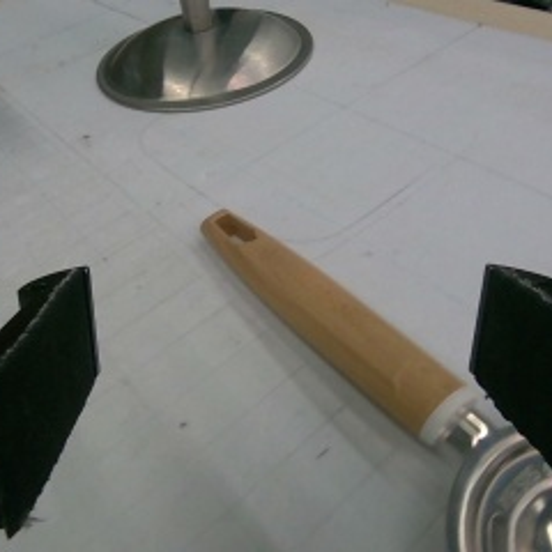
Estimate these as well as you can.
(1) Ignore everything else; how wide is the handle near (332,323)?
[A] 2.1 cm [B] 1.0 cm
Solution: [A]
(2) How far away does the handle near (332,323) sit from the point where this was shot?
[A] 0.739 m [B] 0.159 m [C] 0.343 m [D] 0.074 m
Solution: [B]
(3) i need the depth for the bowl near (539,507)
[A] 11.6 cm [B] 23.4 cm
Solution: [A]
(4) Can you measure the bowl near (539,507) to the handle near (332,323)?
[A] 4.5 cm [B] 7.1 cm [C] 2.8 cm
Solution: [B]
